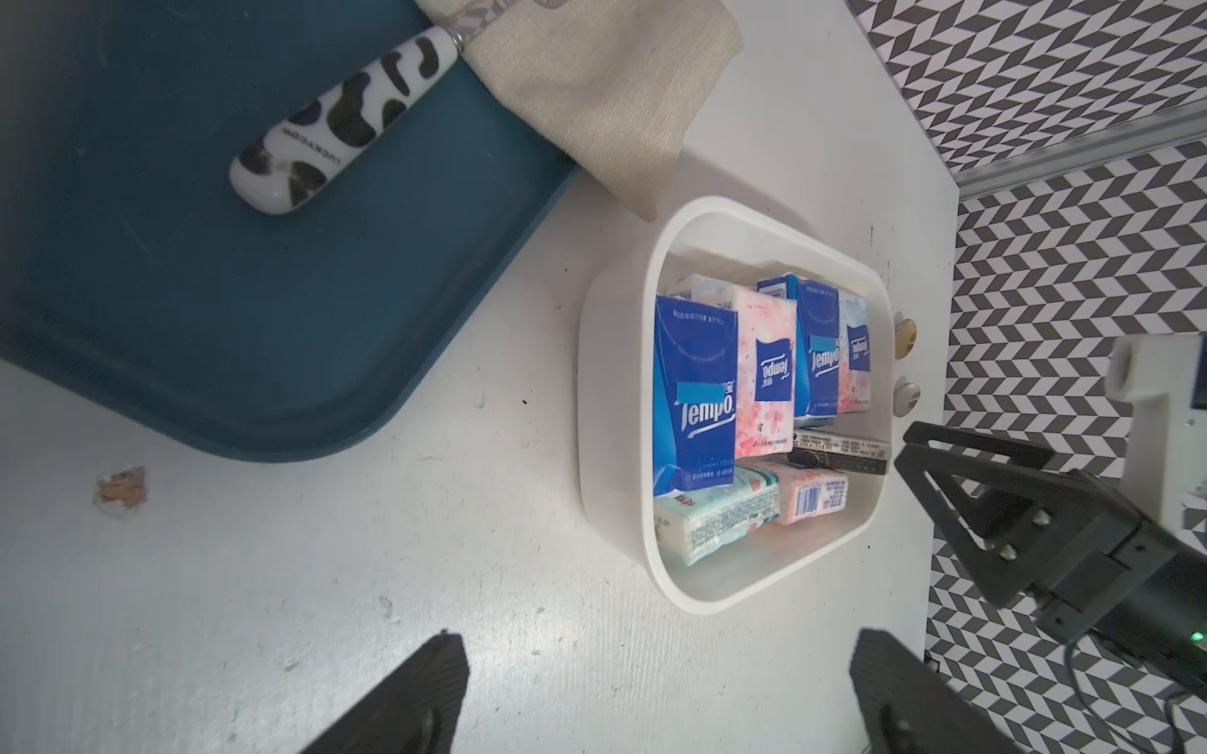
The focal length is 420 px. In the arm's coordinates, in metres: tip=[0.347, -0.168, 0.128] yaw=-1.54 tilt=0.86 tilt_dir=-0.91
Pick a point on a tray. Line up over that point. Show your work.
Tray: pixel (262, 294)
Going straight down, the gripper lands at: (453, 526)
Gap right in the picture ≈ -0.060 m
Gap up in the picture ≈ 0.080 m
Picture right, in the arm's axes = (cos(yaw), sin(yaw)) = (cos(-1.54), sin(-1.54)) = (0.031, -1.000)
Picture up, in the arm's axes = (-sin(yaw), cos(yaw)) = (1.000, 0.031)
Move = gap right · picture right + gap up · picture up = -0.060 · (0.031, -1.000) + 0.080 · (1.000, 0.031) = (0.078, 0.062) m
New position = tip + move = (0.347, -0.168) + (0.078, 0.062) = (0.425, -0.106) m
Length of the move = √(0.078² + 0.062²) = 0.100 m
Lined up before moving (within 0.02 m)? 0.100 ≥ 0.02, so no
